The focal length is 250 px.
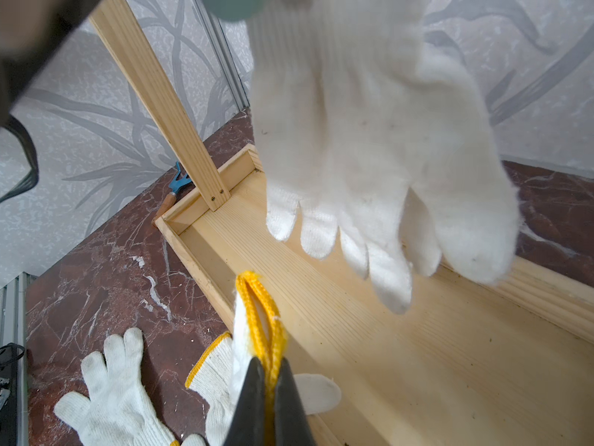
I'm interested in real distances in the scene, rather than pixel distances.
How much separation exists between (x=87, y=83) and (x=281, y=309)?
2.049ft

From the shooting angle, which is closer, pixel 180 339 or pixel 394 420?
pixel 394 420

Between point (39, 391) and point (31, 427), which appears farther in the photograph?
point (39, 391)

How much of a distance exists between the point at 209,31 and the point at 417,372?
2.614ft

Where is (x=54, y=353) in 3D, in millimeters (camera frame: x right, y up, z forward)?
(-408, -205, 372)

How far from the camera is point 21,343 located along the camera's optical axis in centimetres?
39.9

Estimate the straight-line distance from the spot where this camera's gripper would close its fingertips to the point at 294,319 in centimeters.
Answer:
22.8

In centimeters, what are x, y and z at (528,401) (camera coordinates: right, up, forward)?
(18.9, -13.8, 23.2)

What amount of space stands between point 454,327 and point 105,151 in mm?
752

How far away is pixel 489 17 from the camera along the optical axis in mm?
340

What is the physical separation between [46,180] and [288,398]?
0.736 metres

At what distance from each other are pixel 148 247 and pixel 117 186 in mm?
271

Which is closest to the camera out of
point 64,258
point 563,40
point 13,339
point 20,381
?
point 563,40

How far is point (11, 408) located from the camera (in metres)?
0.323

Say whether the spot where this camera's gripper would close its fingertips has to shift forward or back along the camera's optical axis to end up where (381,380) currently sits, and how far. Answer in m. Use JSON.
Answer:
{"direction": "forward", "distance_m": 0.165}

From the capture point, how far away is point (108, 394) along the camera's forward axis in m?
0.300

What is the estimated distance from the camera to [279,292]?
0.341 metres

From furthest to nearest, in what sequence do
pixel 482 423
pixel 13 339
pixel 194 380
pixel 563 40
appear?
pixel 13 339
pixel 563 40
pixel 194 380
pixel 482 423

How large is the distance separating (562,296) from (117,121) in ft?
2.613

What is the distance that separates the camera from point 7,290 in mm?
504

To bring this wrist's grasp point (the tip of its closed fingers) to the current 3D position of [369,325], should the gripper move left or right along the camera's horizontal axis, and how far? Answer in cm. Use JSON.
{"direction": "right", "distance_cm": 9.1}

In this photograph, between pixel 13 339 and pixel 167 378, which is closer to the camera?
pixel 167 378

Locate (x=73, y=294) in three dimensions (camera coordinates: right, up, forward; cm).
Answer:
(-44.3, -13.2, 44.4)

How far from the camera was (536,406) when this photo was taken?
22.9 centimetres

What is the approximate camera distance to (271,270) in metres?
0.366

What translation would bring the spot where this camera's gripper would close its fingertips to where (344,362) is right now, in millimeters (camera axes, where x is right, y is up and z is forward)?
(60, -88, 181)

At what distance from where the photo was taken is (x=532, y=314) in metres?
0.268
